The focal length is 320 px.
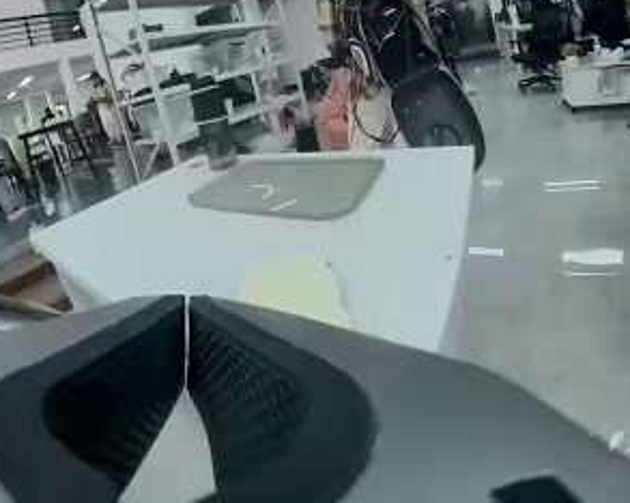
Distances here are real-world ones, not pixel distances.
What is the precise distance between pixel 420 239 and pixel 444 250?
0.035 metres

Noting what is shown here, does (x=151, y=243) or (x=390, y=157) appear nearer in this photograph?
(x=151, y=243)

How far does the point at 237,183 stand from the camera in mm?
700

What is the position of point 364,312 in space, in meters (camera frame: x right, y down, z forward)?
(0.049, 0.060, 0.348)

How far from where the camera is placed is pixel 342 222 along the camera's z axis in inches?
19.82

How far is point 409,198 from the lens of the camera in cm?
52.7

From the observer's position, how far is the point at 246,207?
1.904 ft

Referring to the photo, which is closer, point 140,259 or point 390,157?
point 140,259

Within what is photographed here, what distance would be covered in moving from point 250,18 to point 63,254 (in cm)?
374.5

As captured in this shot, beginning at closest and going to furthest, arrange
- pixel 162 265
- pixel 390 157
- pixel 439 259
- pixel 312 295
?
pixel 312 295 → pixel 439 259 → pixel 162 265 → pixel 390 157

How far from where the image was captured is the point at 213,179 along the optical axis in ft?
2.441

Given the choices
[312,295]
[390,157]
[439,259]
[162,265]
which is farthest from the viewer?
[390,157]

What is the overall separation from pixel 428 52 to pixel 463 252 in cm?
114.1

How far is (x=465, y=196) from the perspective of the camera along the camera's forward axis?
50.2cm

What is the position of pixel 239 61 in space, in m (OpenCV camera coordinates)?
(-0.610, -1.729, 2.608)

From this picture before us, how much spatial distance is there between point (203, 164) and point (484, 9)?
6.068 meters

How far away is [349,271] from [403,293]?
0.069 m

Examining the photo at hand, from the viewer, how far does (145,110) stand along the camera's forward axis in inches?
81.34

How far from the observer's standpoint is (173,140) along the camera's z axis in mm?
2046

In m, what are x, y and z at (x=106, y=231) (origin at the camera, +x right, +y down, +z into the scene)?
(-0.416, -0.019, 0.582)

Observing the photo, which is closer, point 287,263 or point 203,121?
point 287,263

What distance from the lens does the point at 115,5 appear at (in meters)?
1.672

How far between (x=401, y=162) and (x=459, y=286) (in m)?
0.351
